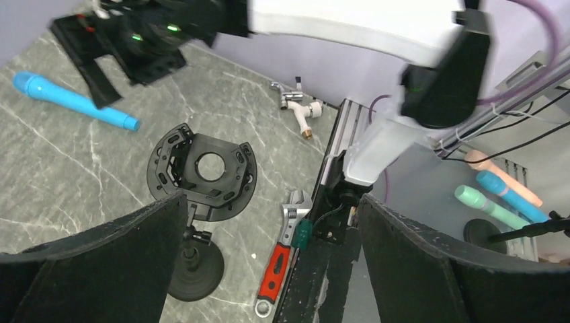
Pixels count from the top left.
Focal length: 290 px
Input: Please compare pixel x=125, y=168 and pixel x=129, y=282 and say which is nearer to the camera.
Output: Pixel x=129, y=282
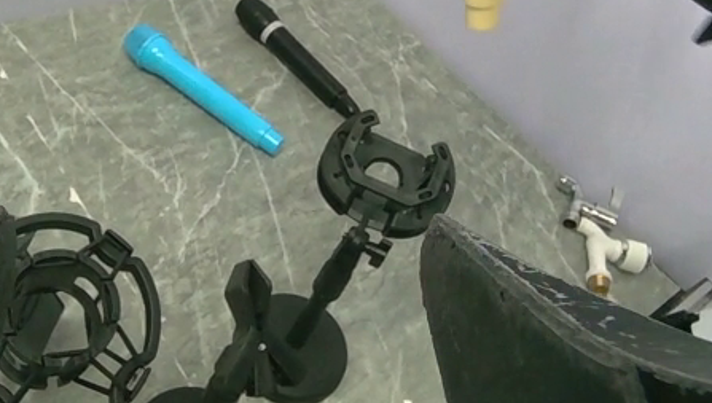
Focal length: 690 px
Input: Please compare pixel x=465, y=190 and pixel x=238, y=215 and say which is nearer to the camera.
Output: Pixel x=238, y=215
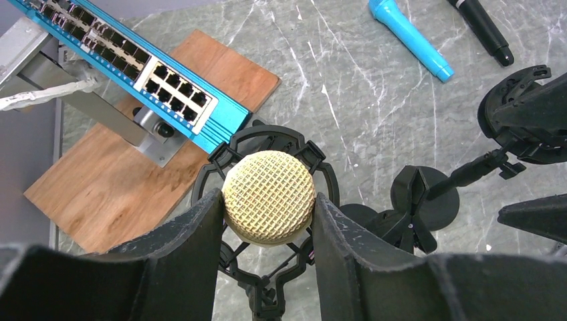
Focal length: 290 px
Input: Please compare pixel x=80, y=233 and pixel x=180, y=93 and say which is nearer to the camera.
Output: Pixel x=180, y=93
